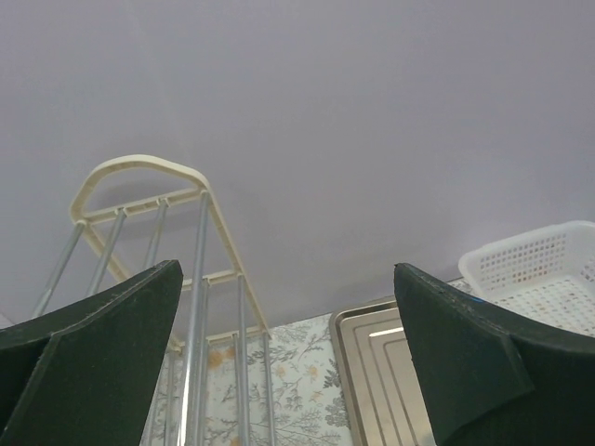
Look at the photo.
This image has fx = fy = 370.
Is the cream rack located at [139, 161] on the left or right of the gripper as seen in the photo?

left

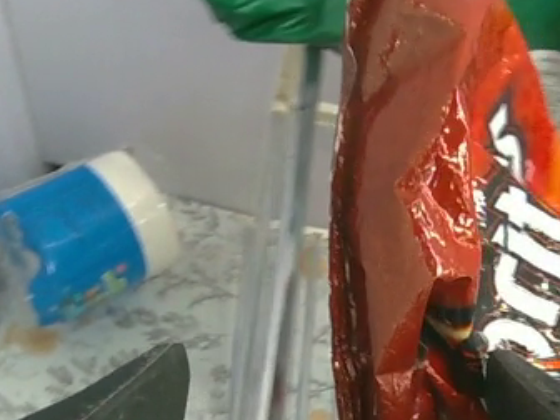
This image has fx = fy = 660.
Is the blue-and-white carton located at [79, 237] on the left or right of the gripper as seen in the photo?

left

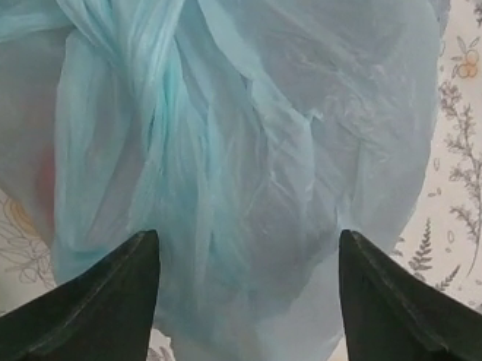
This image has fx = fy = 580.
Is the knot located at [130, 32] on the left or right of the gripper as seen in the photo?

left

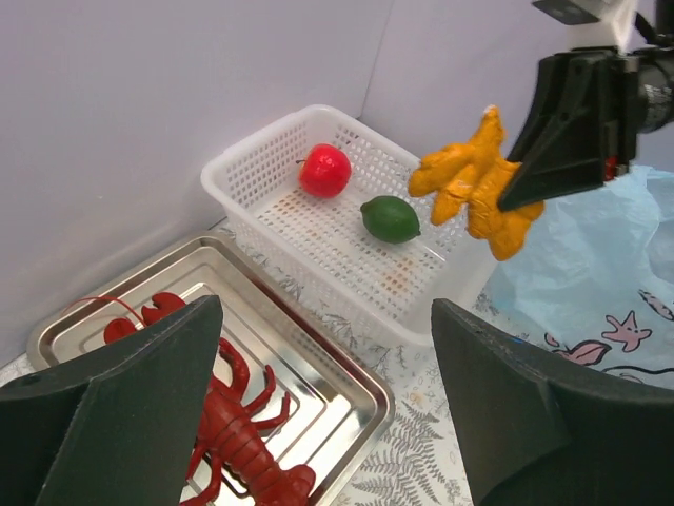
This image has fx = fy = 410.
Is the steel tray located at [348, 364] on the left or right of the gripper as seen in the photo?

right

